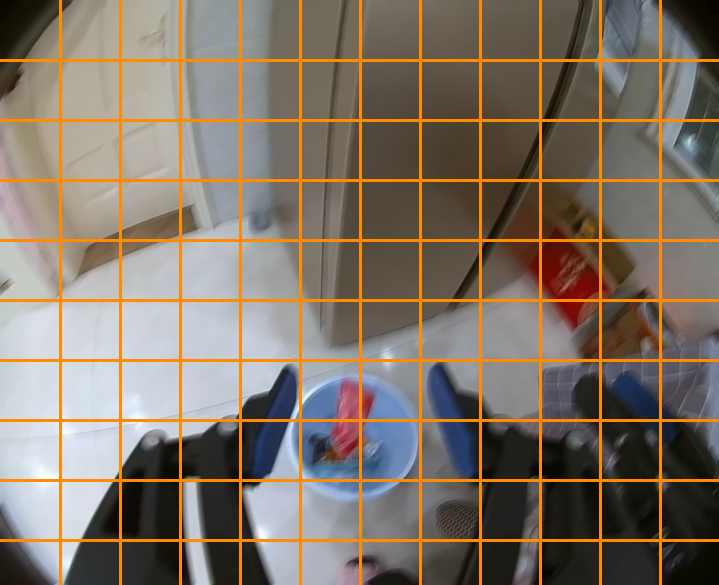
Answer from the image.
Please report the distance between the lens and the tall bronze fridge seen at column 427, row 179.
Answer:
16.7 inches
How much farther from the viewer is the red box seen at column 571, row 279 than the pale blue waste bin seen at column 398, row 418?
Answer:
16.7 inches
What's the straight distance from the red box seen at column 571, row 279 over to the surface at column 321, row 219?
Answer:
43.1 inches
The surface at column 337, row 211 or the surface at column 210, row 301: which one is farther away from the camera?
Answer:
The surface at column 210, row 301
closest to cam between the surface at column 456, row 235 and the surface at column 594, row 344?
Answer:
The surface at column 456, row 235
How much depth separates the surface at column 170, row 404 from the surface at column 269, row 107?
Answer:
4.3 inches
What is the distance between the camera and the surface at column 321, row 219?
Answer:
20.6 inches
